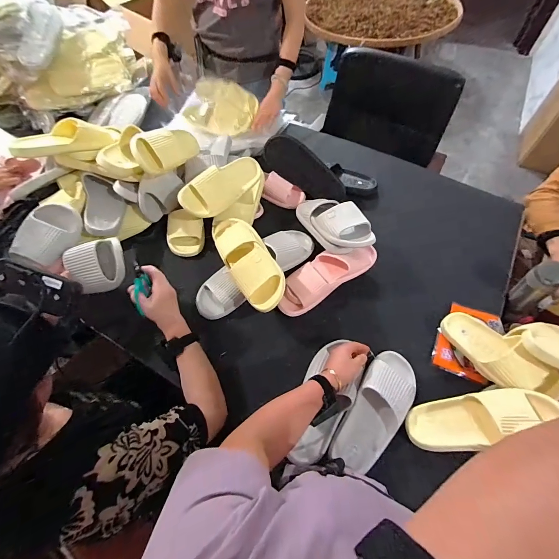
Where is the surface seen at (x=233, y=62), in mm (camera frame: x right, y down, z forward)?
(-167, -785, 1082)

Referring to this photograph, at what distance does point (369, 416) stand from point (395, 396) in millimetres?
71

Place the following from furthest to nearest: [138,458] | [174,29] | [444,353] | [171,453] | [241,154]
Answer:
[174,29], [241,154], [444,353], [171,453], [138,458]

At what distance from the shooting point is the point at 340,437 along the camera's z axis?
61.3cm

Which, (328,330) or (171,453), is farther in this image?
(328,330)

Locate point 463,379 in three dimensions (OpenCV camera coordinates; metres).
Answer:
(0.412, 0.224, 0.669)

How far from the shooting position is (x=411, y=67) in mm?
1135

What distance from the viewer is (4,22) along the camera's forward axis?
0.96 meters

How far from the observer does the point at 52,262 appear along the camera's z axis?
0.64 meters

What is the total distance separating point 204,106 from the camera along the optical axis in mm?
1035

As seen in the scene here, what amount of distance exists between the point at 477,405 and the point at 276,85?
1151 mm

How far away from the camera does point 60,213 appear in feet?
2.23

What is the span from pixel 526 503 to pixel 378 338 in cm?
55.9

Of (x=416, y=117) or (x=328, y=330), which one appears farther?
(x=416, y=117)

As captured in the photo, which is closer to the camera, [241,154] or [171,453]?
[171,453]

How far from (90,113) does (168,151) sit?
2.143 ft

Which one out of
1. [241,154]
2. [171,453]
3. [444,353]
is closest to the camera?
[171,453]

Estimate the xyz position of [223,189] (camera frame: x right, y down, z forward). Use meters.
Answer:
(-0.146, -0.233, 0.779)

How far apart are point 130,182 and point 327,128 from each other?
0.95m

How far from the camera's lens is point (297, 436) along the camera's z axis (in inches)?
19.80

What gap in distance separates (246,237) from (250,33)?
2.498ft

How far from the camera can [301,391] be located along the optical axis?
20.71 inches

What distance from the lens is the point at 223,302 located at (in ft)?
2.45
